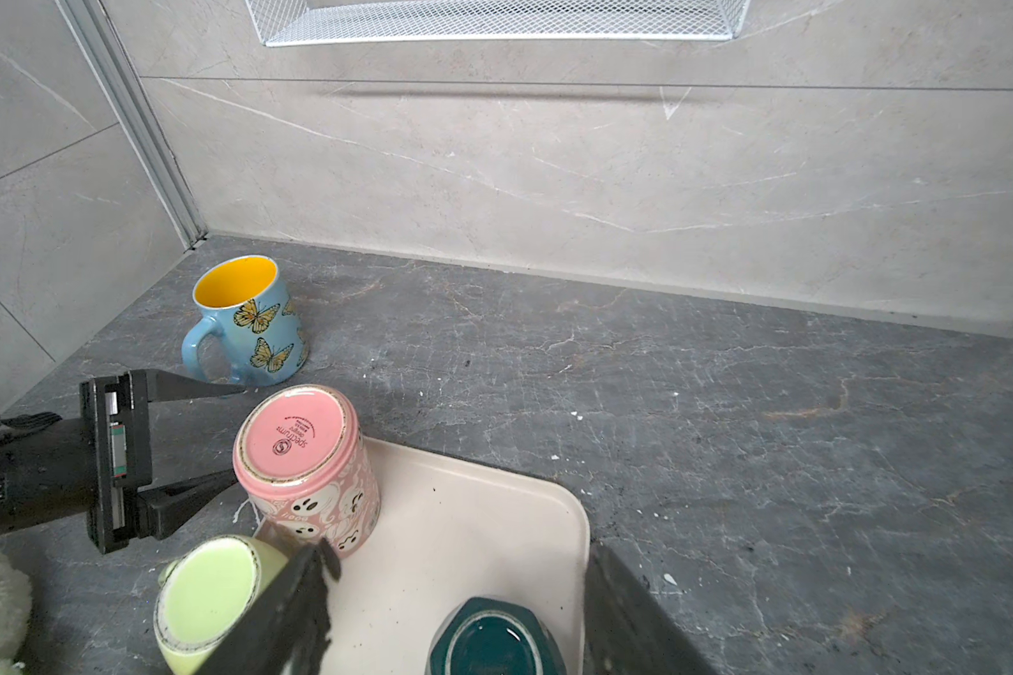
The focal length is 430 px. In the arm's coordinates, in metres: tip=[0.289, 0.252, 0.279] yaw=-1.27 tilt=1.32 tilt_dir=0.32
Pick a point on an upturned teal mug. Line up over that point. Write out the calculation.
Upturned teal mug: at (493, 658)
Going straight down, the gripper lands: below the picture
Gap right in the picture ≈ 0.011 m
Gap up in the picture ≈ 0.019 m
Picture right, in the arm's axes = (cos(yaw), sin(yaw)) = (cos(-1.27), sin(-1.27)) = (0.296, -0.955)
Picture up, in the arm's axes = (-sin(yaw), cos(yaw)) = (0.955, 0.296)
Move = gap right × picture right + gap up × picture up = 0.011 × (0.296, -0.955) + 0.019 × (0.955, 0.296) = (0.021, -0.005) m
Target = tip + move = (0.289, 0.252) + (0.021, -0.005) = (0.310, 0.247) m
Length of the move = √(0.021² + (-0.005)²) = 0.022 m
Lined up already (within 0.02 m)? 0.022 ≥ 0.02, so no
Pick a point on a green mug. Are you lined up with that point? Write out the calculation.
Green mug: at (208, 597)
Going straight down, the gripper lands: below the picture
Gap right in the picture ≈ -0.150 m
Gap up in the picture ≈ 0.051 m
Picture right, in the arm's axes = (cos(yaw), sin(yaw)) = (cos(-1.27), sin(-1.27)) = (0.296, -0.955)
Picture up, in the arm's axes = (-sin(yaw), cos(yaw)) = (0.955, 0.296)
Move = gap right × picture right + gap up × picture up = -0.150 × (0.296, -0.955) + 0.051 × (0.955, 0.296) = (0.004, 0.158) m
Target = tip + move = (0.289, 0.252) + (0.004, 0.158) = (0.293, 0.410) m
Length of the move = √(0.004² + 0.158²) = 0.158 m
Lined up (within 0.02 m)? 0.158 ≥ 0.02, so no
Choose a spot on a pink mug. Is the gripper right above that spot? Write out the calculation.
Pink mug: at (300, 439)
Going straight down, the gripper lands: below the picture
Gap right in the picture ≈ -0.116 m
Gap up in the picture ≈ 0.140 m
Picture right, in the arm's axes = (cos(yaw), sin(yaw)) = (cos(-1.27), sin(-1.27)) = (0.296, -0.955)
Picture up, in the arm's axes = (-sin(yaw), cos(yaw)) = (0.955, 0.296)
Move = gap right × picture right + gap up × picture up = -0.116 × (0.296, -0.955) + 0.140 × (0.955, 0.296) = (0.099, 0.152) m
Target = tip + move = (0.289, 0.252) + (0.099, 0.152) = (0.388, 0.404) m
Length of the move = √(0.099² + 0.152²) = 0.181 m
Lined up (within 0.02 m)? 0.181 ≥ 0.02, so no
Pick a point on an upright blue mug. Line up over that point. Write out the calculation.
Upright blue mug: at (254, 325)
Going straight down, the gripper lands: below the picture
Gap right in the picture ≈ -0.209 m
Gap up in the picture ≈ 0.288 m
Picture right, in the arm's axes = (cos(yaw), sin(yaw)) = (cos(-1.27), sin(-1.27)) = (0.296, -0.955)
Picture up, in the arm's axes = (-sin(yaw), cos(yaw)) = (0.955, 0.296)
Move = gap right × picture right + gap up × picture up = -0.209 × (0.296, -0.955) + 0.288 × (0.955, 0.296) = (0.213, 0.285) m
Target = tip + move = (0.289, 0.252) + (0.213, 0.285) = (0.502, 0.537) m
Length of the move = √(0.213² + 0.285²) = 0.356 m
Lined up already (within 0.02 m)? 0.356 ≥ 0.02, so no
